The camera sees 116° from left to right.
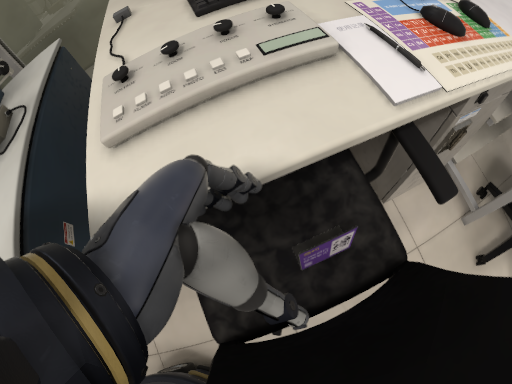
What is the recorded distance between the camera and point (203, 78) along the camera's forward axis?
0.316 m

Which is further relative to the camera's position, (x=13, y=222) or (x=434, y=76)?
(x=13, y=222)

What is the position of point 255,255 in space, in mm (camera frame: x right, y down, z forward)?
(-1, 131, 511)

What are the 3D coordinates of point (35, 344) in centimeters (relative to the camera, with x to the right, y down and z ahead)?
(-4.5, 3.1, 3.1)

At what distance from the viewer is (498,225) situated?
2.748ft

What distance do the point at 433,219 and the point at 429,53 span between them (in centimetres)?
85.9

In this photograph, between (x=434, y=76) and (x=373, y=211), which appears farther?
(x=373, y=211)

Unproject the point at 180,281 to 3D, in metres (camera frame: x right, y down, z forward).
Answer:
(-0.028, 0.033, 0.085)

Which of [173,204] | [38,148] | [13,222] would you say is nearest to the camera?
[173,204]

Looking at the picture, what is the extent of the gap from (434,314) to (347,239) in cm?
22.4

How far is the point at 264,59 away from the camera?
1.030 ft

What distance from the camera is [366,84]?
30.9cm

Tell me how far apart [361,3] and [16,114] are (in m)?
0.989

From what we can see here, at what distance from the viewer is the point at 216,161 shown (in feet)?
0.972

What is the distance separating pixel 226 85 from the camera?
1.051 feet

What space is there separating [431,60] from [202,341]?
1.140 metres

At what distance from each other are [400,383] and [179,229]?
0.220 meters

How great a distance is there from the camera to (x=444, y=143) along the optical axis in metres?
0.520

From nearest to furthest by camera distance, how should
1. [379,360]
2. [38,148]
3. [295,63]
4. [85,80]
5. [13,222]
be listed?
1. [379,360]
2. [295,63]
3. [13,222]
4. [38,148]
5. [85,80]

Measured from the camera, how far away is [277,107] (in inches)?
12.32

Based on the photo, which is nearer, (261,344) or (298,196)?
(261,344)

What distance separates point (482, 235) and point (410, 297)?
3.323 ft

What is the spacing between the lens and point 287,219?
52.9 centimetres
